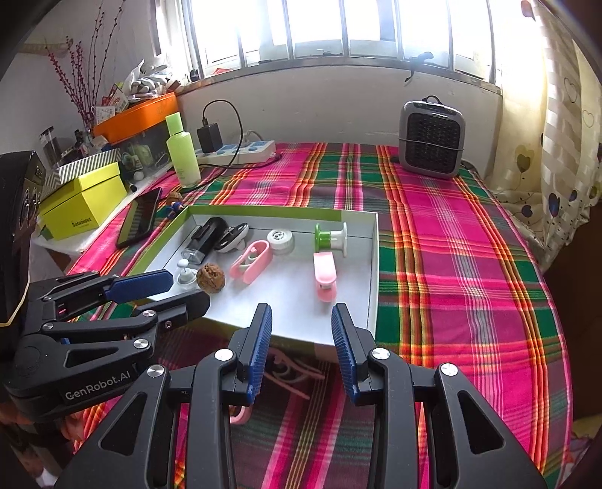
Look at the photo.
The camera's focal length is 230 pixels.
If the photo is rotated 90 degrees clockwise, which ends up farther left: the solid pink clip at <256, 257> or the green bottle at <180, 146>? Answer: the solid pink clip
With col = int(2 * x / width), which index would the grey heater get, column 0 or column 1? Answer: column 1
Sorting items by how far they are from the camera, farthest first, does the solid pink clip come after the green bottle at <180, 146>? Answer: yes
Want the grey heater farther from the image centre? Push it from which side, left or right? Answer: left
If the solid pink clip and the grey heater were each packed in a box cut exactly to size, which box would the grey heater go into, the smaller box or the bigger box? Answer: the bigger box
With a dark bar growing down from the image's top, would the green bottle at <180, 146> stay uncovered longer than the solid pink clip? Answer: no
